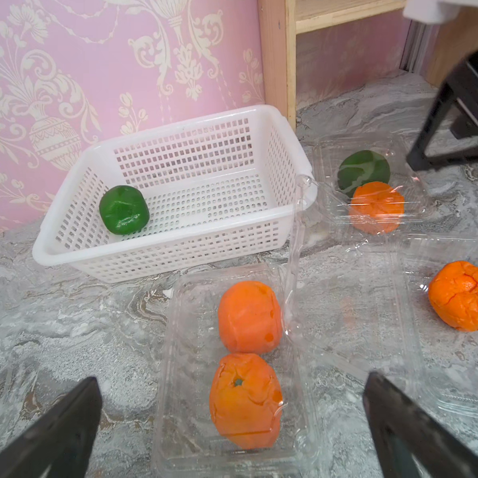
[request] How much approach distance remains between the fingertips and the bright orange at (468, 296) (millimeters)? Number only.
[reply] 144
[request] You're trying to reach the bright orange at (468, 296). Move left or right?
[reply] right
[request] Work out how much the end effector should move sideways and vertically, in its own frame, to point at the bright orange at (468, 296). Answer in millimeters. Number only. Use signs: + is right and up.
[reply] 228, -79
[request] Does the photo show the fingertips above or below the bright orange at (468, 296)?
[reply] below
